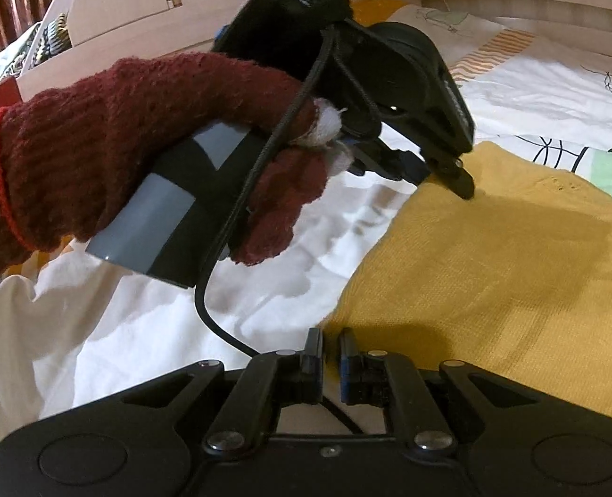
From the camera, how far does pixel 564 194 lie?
0.21 m

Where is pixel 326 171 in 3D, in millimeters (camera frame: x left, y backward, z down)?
(-9, -148, -33)

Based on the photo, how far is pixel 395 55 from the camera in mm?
120

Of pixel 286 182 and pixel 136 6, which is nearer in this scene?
pixel 286 182

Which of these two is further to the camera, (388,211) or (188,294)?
(388,211)

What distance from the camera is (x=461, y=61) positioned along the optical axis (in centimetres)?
59.7

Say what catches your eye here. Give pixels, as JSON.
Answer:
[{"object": "dark red knit glove", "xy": [138, 145]}, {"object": "black cable", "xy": [202, 300]}, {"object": "garment", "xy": [539, 267]}]

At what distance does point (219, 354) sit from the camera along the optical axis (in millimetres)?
181

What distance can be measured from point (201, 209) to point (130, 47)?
0.75m

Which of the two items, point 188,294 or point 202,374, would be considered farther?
point 188,294

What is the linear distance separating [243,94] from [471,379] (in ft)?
0.37

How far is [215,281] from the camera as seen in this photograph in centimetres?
23.3

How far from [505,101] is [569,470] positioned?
0.52 meters

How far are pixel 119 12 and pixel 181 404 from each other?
2.737 feet

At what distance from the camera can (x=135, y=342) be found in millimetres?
198

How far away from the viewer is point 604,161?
0.24 m

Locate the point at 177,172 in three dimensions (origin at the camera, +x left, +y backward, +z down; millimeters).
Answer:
(43, -110, -25)

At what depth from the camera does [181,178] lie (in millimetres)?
111
